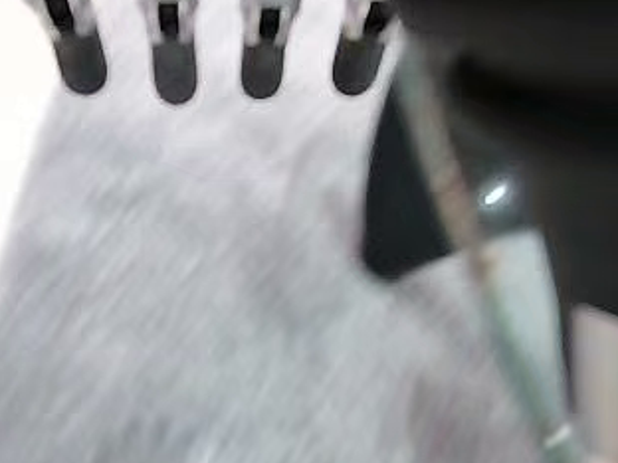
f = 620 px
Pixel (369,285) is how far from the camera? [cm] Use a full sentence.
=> Along the camera's viewing axis, pixel (369,285) is 71.3 centimeters out.
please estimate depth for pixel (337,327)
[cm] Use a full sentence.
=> Pixel (337,327) has a depth from the camera of 68.4 centimeters.
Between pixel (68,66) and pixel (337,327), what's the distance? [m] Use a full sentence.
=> Taking depth into account, pixel (68,66) and pixel (337,327) are 0.562 meters apart.
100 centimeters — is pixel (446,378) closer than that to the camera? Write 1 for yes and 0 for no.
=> 1
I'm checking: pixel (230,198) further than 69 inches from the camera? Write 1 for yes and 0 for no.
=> 0
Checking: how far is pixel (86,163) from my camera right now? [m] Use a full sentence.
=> From where the picture was taken, pixel (86,163) is about 0.723 meters away.
